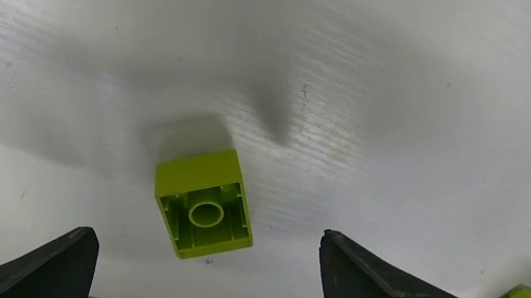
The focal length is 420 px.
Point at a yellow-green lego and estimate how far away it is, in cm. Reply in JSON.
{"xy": [200, 194], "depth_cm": 15.4}
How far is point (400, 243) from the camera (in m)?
0.21
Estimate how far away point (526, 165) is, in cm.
18.4
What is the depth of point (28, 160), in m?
0.16
